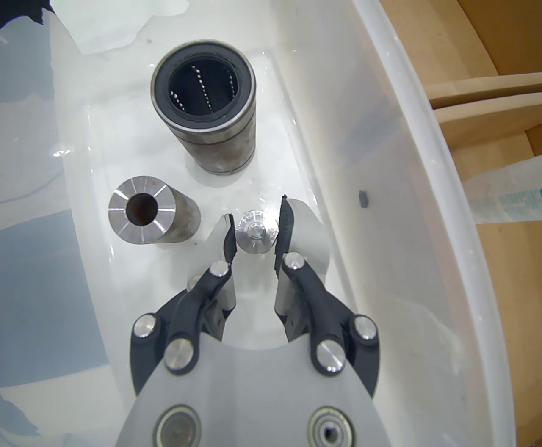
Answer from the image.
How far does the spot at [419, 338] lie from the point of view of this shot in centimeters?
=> ~9.2 cm
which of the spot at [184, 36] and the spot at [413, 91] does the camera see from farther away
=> the spot at [184, 36]
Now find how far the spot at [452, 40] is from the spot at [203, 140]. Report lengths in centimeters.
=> ~27.1 cm
